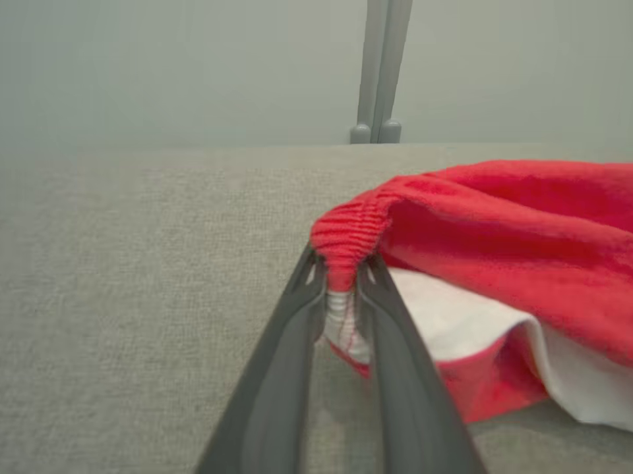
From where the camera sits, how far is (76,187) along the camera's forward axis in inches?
9.53

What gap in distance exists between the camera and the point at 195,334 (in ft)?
0.506

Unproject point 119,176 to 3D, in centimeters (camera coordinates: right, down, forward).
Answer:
(-15.4, -4.8, 25.4)

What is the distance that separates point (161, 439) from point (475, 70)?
67.3cm

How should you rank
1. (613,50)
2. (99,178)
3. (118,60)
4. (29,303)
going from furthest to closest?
(613,50)
(118,60)
(99,178)
(29,303)

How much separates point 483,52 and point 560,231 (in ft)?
1.953

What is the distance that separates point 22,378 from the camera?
0.139 m

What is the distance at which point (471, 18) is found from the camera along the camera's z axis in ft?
1.625

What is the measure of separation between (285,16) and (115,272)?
0.456m

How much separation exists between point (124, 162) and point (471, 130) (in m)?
0.630

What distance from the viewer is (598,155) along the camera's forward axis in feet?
0.995

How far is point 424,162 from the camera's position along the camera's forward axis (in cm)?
27.7

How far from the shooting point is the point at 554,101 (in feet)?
1.987

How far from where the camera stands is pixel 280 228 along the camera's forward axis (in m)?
0.205

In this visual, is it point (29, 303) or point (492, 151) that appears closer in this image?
point (29, 303)

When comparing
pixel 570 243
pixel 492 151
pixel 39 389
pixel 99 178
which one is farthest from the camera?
pixel 492 151

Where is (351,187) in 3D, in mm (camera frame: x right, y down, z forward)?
(26, -37, 241)

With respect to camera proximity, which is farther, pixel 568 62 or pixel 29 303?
pixel 568 62

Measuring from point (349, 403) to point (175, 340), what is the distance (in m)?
0.084

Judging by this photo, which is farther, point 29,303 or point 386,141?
point 386,141

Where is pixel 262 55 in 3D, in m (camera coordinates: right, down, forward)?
(-0.085, -0.289, 0.500)

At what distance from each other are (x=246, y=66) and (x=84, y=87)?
0.854ft

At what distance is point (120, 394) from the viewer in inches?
5.33
